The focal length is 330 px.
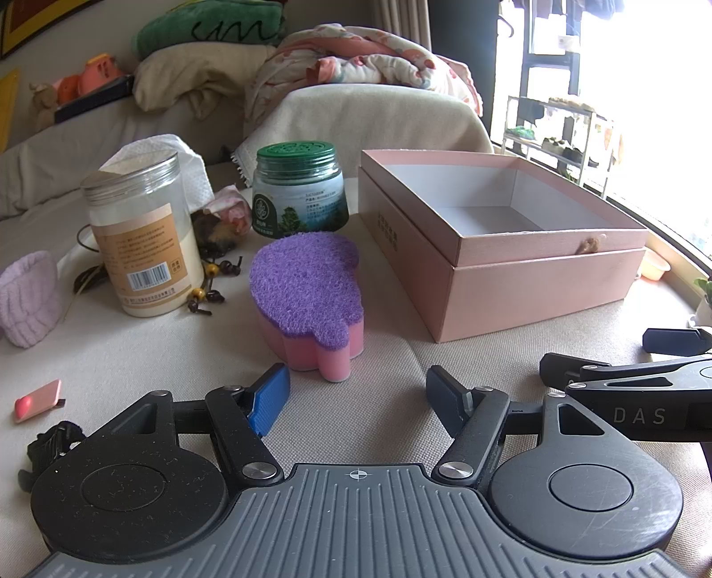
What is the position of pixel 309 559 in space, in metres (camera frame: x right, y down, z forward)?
(-0.008, 0.041, 0.039)

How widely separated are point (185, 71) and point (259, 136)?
64.5cm

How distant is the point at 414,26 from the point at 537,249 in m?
0.807

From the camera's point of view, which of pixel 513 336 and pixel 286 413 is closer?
pixel 286 413

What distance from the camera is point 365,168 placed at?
29.2 cm

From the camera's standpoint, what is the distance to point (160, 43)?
2.080 ft

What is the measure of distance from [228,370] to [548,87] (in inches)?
123.59

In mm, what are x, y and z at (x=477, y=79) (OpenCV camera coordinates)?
(363, -654, 817)

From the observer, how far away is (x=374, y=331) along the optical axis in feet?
0.641

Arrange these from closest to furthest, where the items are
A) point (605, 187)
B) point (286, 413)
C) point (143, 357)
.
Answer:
1. point (286, 413)
2. point (143, 357)
3. point (605, 187)

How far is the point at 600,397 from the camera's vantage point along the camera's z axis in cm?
9.8

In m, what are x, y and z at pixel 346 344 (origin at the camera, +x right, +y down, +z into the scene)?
(-0.005, 0.023, 0.152)

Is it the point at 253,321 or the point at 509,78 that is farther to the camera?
the point at 509,78

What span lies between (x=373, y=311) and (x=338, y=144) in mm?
257

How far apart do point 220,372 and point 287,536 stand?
13.7 cm

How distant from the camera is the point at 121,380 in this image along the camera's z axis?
15.2 centimetres

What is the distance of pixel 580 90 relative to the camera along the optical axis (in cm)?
175.7

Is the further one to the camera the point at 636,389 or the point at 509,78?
the point at 509,78

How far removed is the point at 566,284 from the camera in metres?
0.186

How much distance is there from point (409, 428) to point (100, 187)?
0.213 m

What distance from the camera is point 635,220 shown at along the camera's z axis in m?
0.200

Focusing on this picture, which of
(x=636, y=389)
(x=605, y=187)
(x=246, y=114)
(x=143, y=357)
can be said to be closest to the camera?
(x=636, y=389)

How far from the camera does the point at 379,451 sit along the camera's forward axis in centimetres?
13.2
